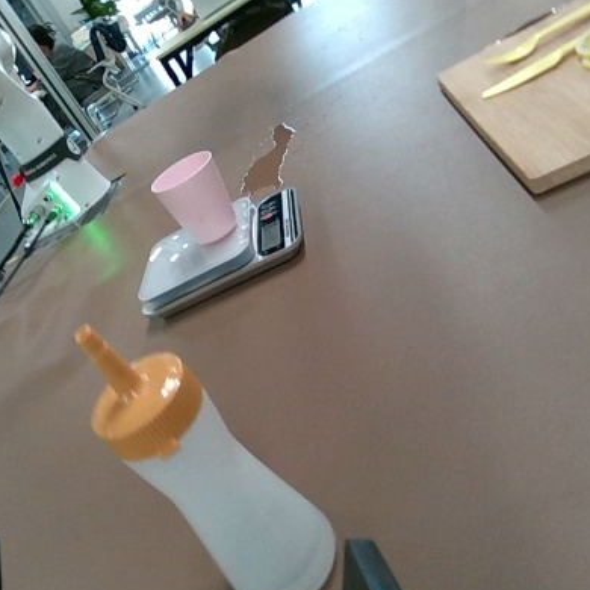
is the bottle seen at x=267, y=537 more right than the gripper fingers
Yep
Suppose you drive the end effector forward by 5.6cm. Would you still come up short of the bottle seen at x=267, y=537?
Yep
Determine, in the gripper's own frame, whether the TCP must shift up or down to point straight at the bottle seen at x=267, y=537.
Down
